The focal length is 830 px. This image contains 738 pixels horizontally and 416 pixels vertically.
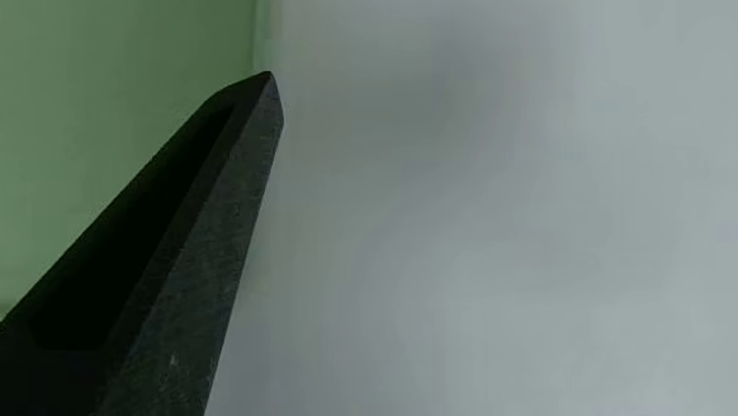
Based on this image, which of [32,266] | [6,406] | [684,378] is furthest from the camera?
[32,266]

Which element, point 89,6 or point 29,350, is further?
point 89,6

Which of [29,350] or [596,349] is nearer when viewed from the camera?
[29,350]

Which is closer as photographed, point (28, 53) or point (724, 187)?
point (724, 187)

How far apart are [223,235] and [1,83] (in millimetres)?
270

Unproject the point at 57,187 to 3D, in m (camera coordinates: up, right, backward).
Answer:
(0.009, -0.114, -0.334)

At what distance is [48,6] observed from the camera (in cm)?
33.8

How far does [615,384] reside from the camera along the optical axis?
1.014 ft

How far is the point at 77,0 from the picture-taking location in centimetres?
33.7

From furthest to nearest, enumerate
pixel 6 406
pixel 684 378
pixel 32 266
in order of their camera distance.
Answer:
pixel 32 266 > pixel 684 378 > pixel 6 406

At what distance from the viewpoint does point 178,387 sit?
0.090 m

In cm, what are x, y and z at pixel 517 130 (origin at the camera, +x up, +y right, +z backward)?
(3.1, 5.9, -31.8)

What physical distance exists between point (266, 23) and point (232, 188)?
23.7cm

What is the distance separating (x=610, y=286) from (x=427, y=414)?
0.084 m

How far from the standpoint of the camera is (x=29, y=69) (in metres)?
0.337

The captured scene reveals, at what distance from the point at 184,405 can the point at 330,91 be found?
0.800 feet

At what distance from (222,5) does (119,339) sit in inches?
10.63

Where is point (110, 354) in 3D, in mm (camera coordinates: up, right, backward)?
(-12, -22, -78)

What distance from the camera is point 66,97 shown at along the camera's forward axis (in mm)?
336

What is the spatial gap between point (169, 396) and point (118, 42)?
271 mm

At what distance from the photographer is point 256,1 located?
32.9 cm

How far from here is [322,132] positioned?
0.326 metres

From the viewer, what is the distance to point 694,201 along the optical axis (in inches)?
12.14
